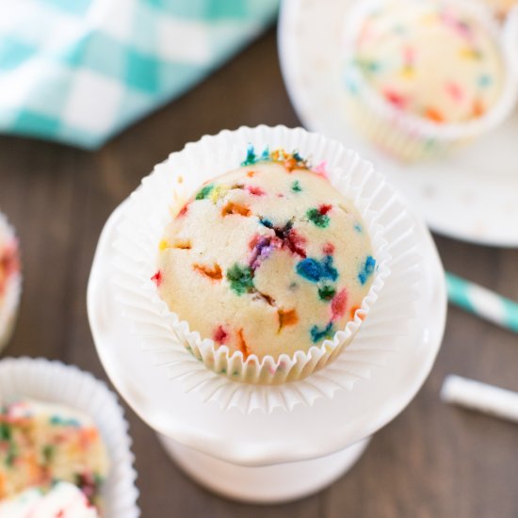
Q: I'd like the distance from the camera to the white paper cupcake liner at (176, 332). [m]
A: 0.310 m
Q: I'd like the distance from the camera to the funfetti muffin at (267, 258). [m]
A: 0.297 m
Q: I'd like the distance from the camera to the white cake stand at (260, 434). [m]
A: 0.302 m
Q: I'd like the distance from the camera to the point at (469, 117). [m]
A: 0.424 m
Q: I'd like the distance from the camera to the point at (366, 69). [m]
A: 0.430 m
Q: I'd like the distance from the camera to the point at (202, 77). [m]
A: 0.448 m
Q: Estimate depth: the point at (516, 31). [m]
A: 0.442 m
